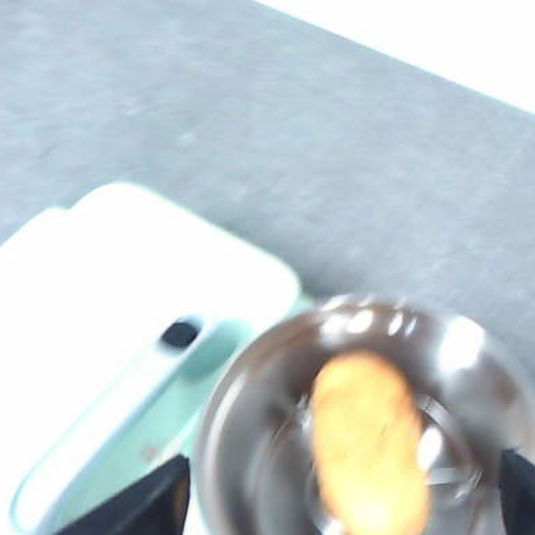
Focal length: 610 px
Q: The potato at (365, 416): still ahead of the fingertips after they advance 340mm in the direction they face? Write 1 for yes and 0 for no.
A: 0
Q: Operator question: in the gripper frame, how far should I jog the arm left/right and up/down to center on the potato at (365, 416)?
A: 9mm to the right, 66mm down
